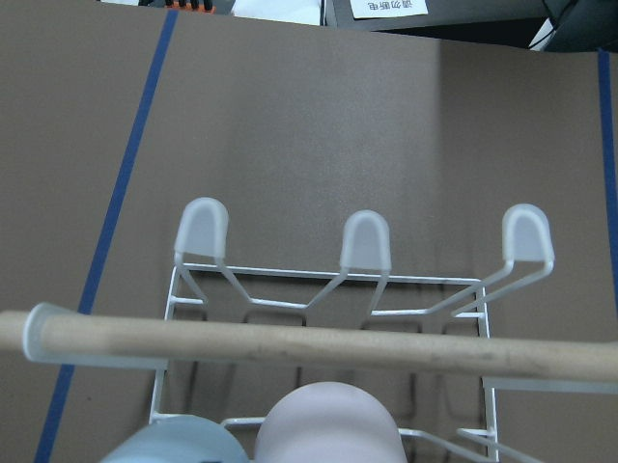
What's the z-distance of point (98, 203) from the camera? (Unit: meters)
Approx. 0.355 m
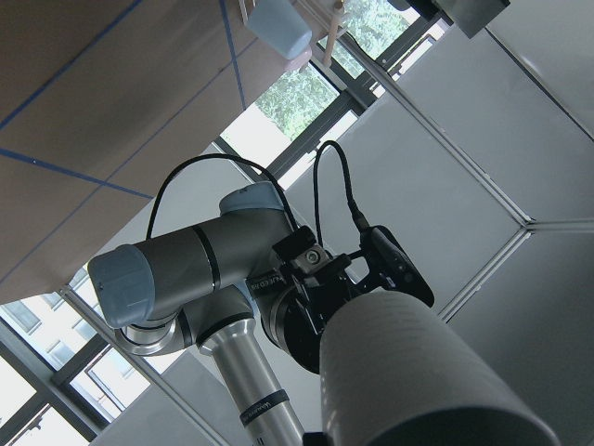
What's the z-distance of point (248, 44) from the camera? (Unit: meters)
Approx. 0.957 m
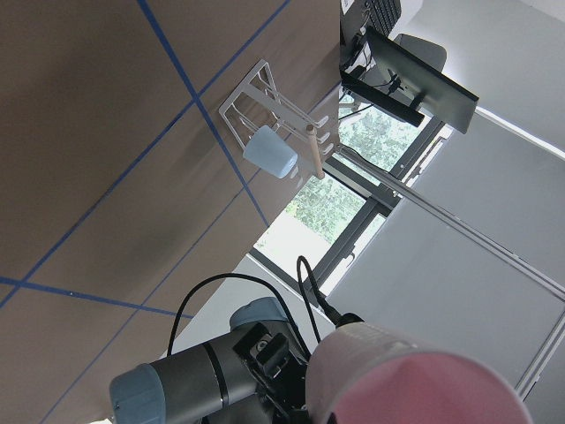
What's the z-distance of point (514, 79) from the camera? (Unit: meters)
Approx. 2.361 m
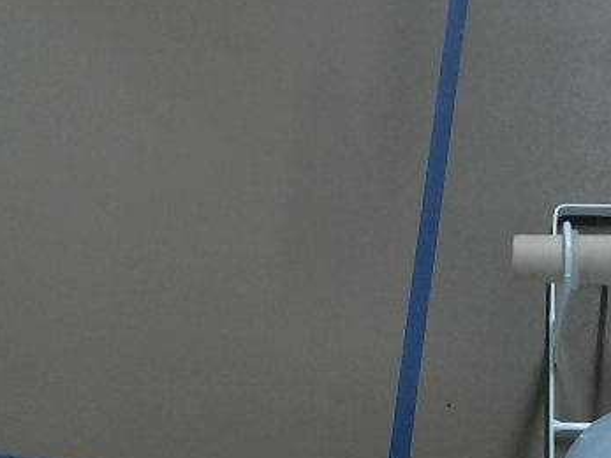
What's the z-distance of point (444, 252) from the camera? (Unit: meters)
Approx. 0.402 m
